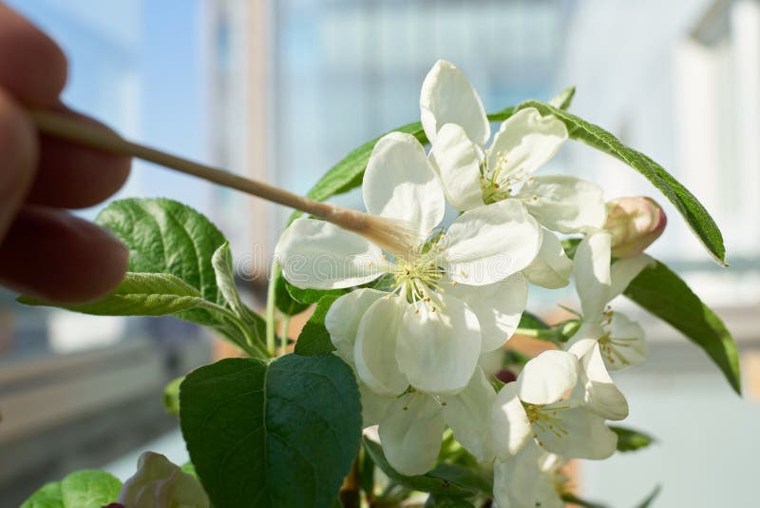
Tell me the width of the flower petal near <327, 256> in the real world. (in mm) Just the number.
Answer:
12
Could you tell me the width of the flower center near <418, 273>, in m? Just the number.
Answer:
0.014
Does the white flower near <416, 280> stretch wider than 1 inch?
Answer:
yep
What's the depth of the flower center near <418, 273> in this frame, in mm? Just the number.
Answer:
210
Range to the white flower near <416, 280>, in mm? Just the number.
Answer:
209
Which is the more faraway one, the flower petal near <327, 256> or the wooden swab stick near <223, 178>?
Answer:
flower petal
